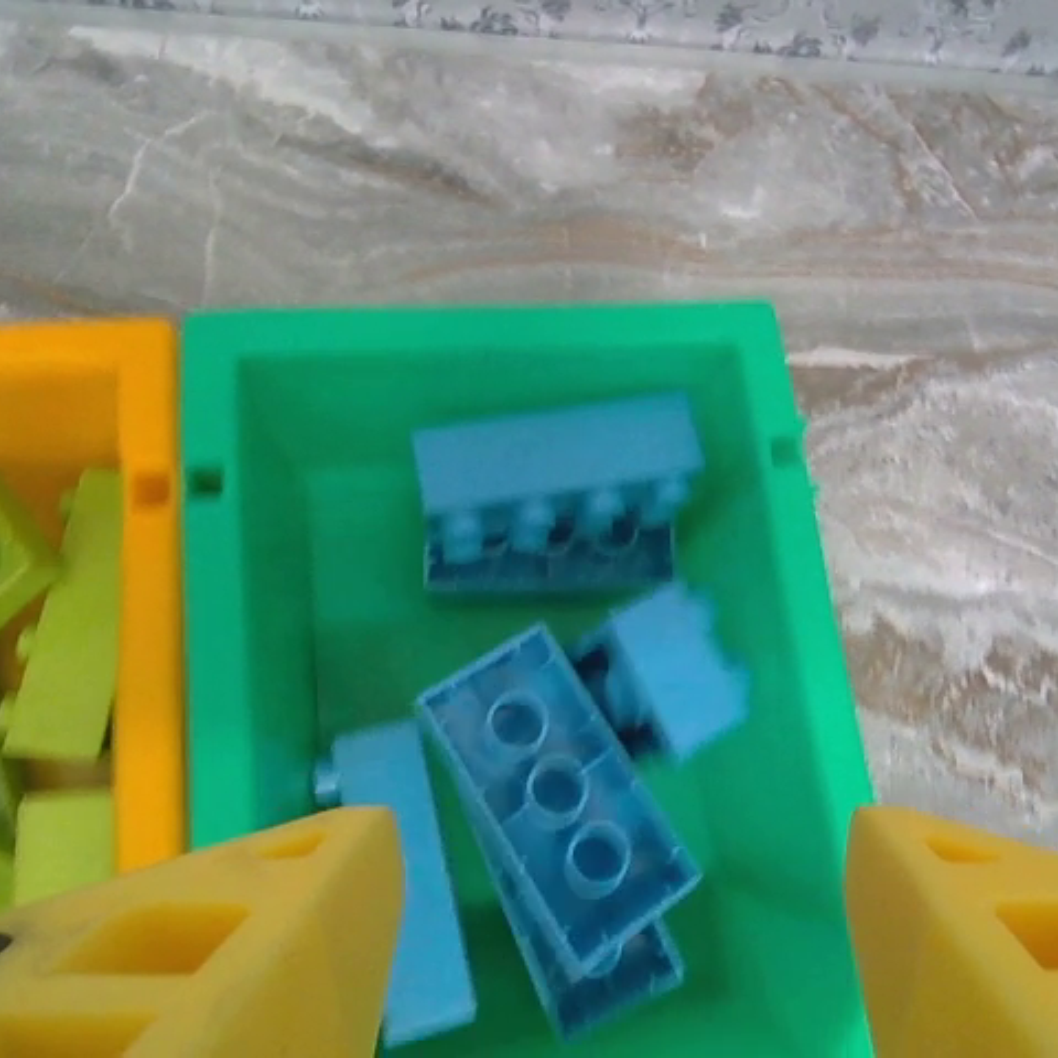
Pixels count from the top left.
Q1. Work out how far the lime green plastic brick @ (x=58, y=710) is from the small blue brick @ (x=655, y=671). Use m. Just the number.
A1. 0.127

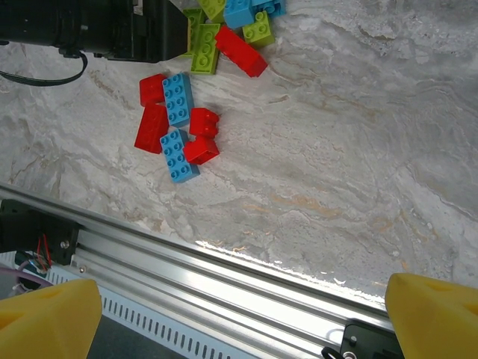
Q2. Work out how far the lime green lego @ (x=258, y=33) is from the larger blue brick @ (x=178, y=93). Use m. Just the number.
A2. 0.123

